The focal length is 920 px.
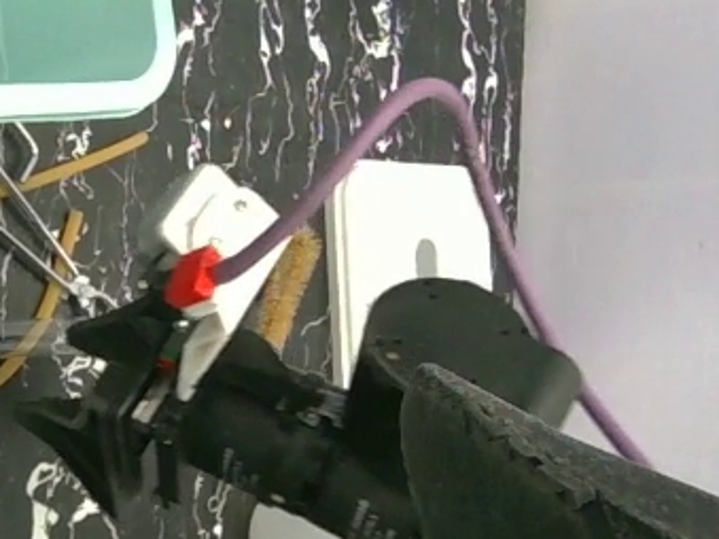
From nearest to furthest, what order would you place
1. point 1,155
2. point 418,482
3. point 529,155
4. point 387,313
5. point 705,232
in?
point 418,482 → point 387,313 → point 1,155 → point 705,232 → point 529,155

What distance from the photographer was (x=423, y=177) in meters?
0.784

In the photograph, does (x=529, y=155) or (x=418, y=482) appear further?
(x=529, y=155)

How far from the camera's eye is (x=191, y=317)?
0.316m

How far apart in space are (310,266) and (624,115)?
431mm

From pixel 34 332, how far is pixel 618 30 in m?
0.693

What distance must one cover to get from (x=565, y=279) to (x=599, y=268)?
3.3 centimetres

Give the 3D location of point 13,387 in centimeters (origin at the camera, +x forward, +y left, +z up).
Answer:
(47.0, 18.5, -6.4)

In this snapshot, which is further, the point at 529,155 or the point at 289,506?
the point at 529,155

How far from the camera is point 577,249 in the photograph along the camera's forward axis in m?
0.945

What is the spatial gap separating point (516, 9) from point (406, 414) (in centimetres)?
87.0

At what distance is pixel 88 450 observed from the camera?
393 mm

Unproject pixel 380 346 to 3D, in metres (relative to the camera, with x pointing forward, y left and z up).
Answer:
(0.316, -0.006, -0.026)

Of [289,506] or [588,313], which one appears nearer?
[289,506]

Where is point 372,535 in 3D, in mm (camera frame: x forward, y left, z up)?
(362, -3, -102)

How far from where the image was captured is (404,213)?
761mm

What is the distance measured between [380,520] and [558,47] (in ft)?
2.409

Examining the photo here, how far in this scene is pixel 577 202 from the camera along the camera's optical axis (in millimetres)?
953

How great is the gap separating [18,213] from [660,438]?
0.642m

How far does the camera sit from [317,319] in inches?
27.10

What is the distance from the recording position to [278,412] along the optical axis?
36.9 cm

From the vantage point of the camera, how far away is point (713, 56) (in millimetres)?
910

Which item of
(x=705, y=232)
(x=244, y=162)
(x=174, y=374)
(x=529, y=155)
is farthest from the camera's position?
(x=529, y=155)
